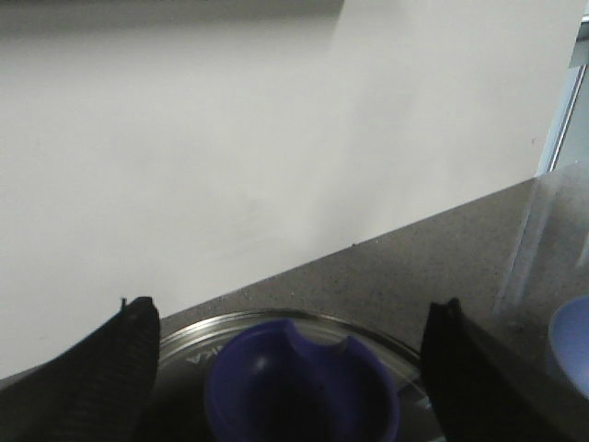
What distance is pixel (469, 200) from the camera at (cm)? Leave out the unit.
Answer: 64.6
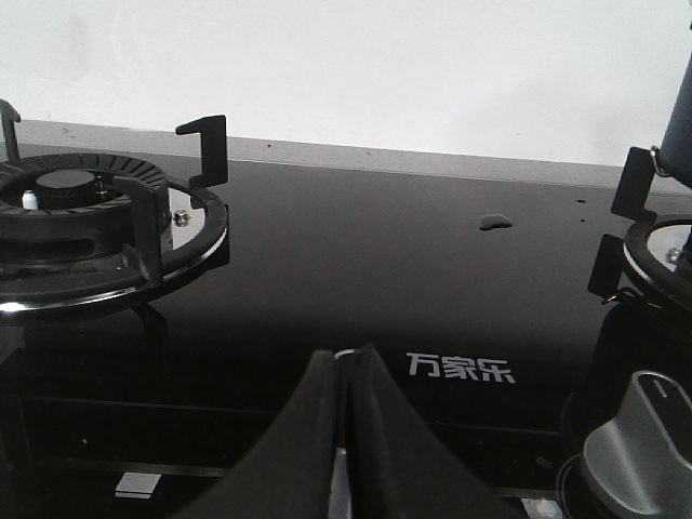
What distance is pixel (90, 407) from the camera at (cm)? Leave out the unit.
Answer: 20.6
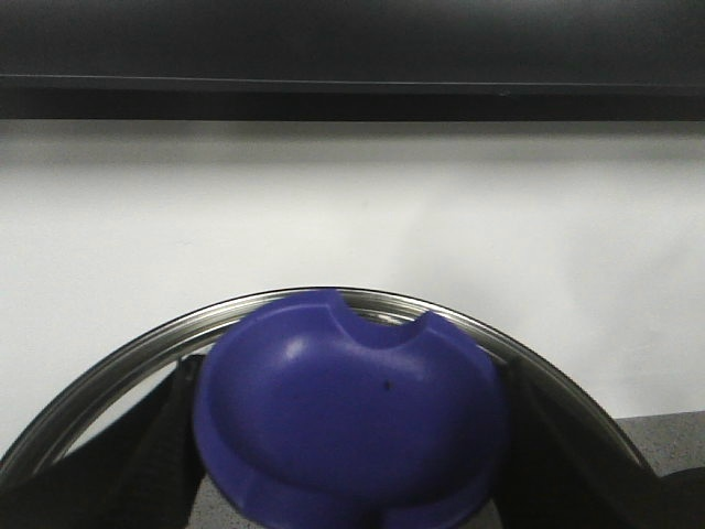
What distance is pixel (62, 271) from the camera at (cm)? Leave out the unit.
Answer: 37.2
